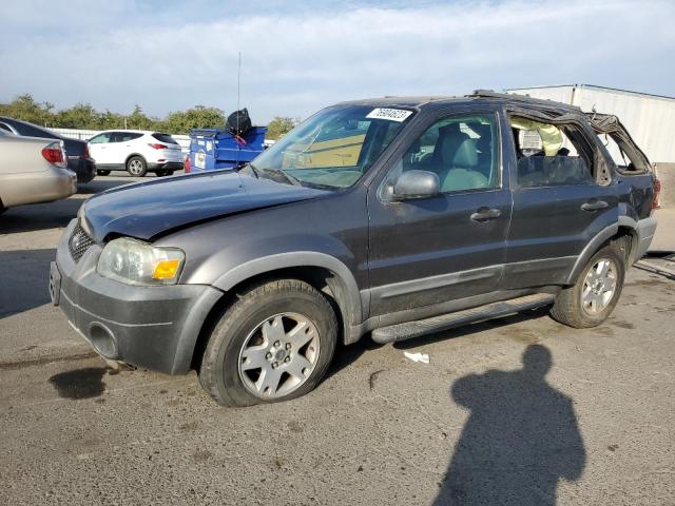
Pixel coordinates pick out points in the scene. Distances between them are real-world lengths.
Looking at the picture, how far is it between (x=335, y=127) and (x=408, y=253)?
1.23 metres

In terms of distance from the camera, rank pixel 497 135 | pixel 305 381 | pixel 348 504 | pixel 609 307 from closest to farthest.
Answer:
1. pixel 348 504
2. pixel 305 381
3. pixel 497 135
4. pixel 609 307

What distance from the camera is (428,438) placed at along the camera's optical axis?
2855mm

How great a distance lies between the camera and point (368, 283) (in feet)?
10.5

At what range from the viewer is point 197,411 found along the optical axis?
2.98m

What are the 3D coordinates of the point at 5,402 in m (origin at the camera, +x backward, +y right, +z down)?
(-2.97, -1.84, 0.83)

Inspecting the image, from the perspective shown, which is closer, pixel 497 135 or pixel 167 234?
pixel 167 234

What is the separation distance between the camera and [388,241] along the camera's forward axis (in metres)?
3.21

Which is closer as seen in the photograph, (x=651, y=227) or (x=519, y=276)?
(x=519, y=276)

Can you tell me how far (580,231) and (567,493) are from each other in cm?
227

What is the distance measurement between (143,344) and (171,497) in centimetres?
75

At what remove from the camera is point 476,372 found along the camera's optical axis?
12.0ft

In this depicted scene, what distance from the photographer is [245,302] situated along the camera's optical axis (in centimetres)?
284

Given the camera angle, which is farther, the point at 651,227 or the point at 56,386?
the point at 651,227

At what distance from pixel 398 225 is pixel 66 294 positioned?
194cm

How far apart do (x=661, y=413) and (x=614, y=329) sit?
5.05 feet

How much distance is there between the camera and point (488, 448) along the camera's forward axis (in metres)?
2.79

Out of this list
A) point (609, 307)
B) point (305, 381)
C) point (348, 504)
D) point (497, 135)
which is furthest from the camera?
point (609, 307)

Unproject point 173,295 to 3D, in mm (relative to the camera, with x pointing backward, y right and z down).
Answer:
(-2639, -809, 211)

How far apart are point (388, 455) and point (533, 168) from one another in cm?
236

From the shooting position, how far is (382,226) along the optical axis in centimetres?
317

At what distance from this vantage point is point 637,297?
5703mm

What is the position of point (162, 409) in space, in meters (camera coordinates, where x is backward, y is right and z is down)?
(-2.99, -0.98, 0.88)
